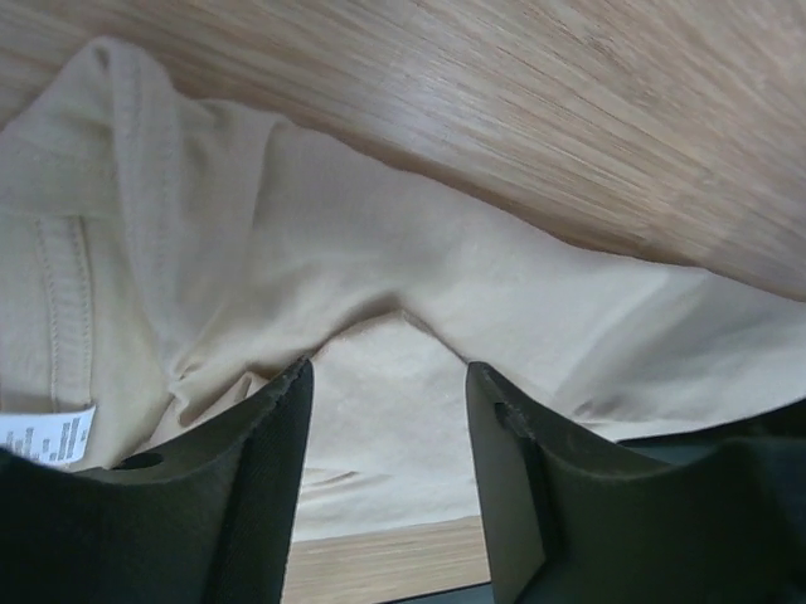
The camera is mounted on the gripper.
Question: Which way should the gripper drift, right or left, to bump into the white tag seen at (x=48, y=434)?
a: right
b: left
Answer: b

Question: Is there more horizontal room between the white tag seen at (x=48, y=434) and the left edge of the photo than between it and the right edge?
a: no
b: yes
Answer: a

